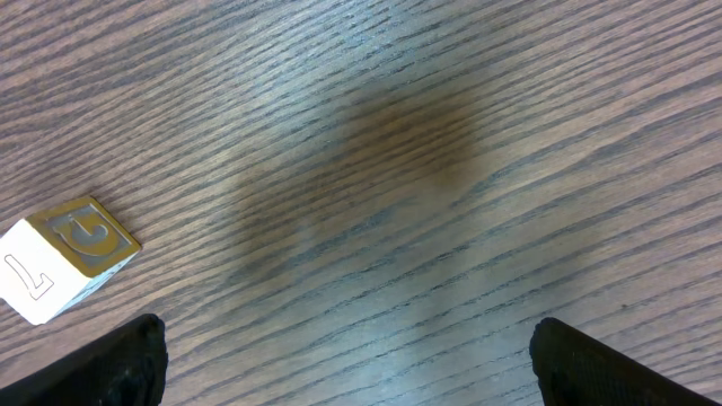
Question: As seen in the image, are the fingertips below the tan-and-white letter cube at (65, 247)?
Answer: yes

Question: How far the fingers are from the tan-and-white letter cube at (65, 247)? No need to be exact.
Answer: 0.11 meters

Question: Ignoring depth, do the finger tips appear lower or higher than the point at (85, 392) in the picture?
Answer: higher

